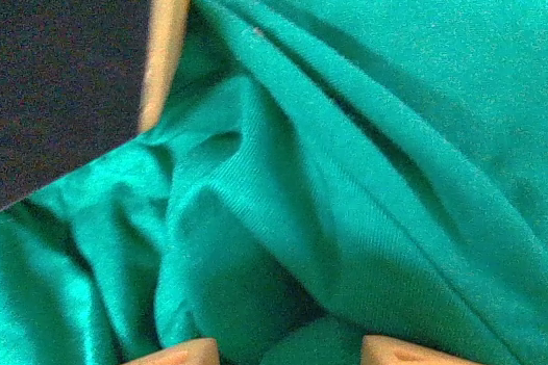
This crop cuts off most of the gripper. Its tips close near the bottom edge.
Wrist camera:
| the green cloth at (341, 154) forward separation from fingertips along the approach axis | 2 centimeters |
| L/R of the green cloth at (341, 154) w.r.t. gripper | right |
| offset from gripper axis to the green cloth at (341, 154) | right 1 centimeter, up 4 centimeters |
